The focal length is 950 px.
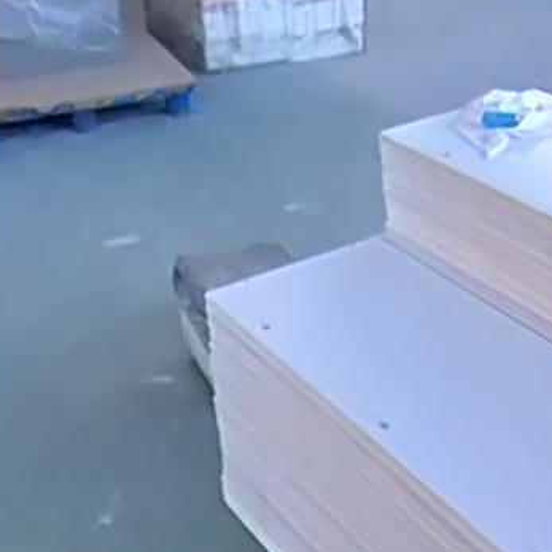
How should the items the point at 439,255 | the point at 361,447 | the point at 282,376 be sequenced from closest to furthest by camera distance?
the point at 361,447
the point at 282,376
the point at 439,255

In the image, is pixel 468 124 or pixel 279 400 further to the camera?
pixel 468 124

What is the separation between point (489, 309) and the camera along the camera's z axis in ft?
5.368

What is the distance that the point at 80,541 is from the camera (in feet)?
6.888

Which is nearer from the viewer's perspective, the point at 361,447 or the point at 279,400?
the point at 361,447

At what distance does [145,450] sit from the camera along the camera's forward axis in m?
2.412

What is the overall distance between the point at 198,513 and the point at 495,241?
105.6cm

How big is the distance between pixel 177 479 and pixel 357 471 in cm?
104.9

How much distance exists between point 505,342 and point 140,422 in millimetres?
1231

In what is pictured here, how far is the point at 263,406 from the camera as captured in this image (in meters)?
1.658

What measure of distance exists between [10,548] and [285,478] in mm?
707

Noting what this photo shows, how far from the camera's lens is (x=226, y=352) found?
1697 millimetres

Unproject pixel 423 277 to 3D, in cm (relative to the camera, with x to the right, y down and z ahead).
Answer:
(27.3, 0.3, 174.1)

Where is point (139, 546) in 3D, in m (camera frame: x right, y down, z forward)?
(-0.305, 0.604, 2.128)

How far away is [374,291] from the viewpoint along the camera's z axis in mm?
1750

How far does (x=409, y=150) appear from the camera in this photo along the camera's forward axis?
5.784 feet

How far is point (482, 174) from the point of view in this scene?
1623 millimetres

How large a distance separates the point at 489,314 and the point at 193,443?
113.8 cm

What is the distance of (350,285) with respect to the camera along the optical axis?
5.777 feet

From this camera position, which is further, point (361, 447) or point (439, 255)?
point (439, 255)

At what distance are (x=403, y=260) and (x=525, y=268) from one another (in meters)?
0.301

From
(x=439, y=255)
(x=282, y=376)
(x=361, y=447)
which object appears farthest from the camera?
(x=439, y=255)

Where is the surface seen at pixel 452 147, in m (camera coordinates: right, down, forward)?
(0.320, -0.233, 1.717)
